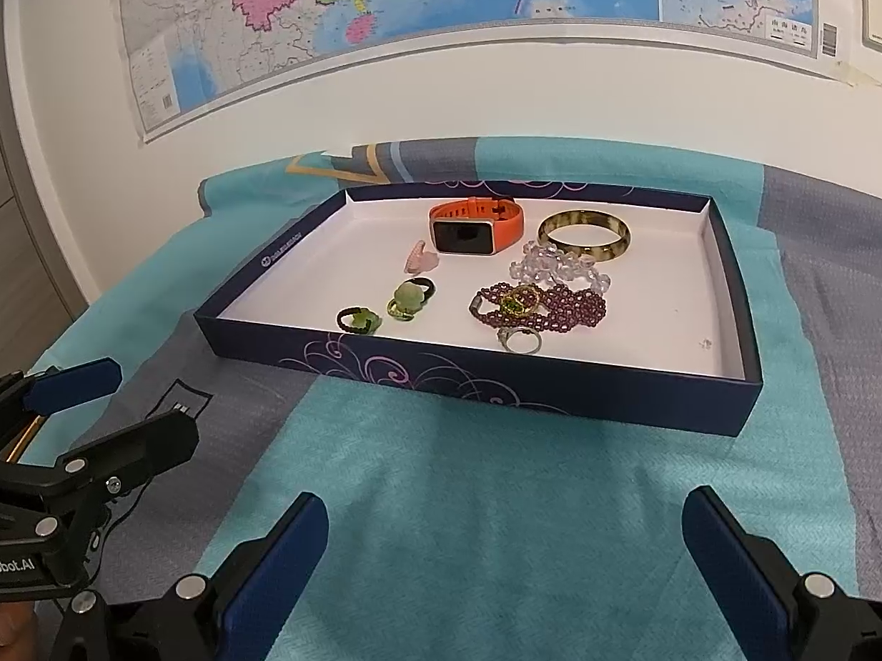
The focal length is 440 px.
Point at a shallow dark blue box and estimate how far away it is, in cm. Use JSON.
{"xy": [712, 403], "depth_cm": 15.3}
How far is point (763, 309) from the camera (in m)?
0.220
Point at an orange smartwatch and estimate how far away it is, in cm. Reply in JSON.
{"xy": [470, 226], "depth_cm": 26.8}
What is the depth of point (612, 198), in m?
0.288
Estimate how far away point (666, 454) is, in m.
0.161
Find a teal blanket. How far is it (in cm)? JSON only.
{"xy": [506, 629], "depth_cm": 12.1}
